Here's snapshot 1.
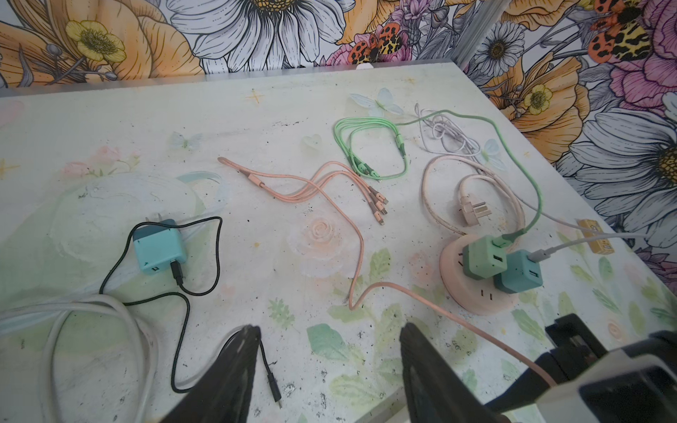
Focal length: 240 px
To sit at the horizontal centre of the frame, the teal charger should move right.
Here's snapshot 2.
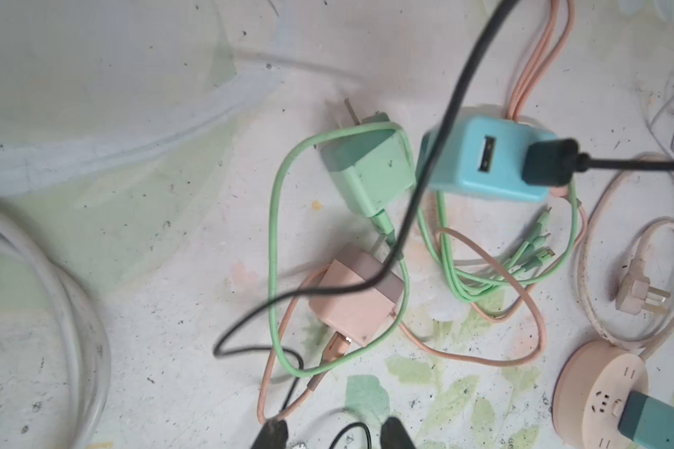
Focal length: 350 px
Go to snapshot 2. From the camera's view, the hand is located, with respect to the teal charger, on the left.
